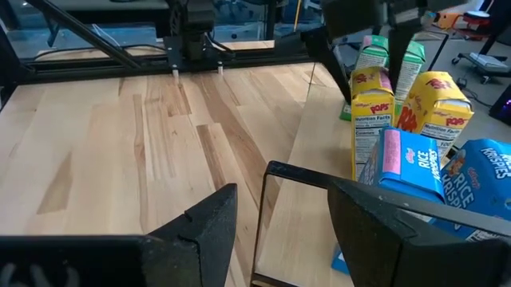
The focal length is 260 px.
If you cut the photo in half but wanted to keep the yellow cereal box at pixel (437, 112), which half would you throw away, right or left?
left
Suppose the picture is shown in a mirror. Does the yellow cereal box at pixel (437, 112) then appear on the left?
yes
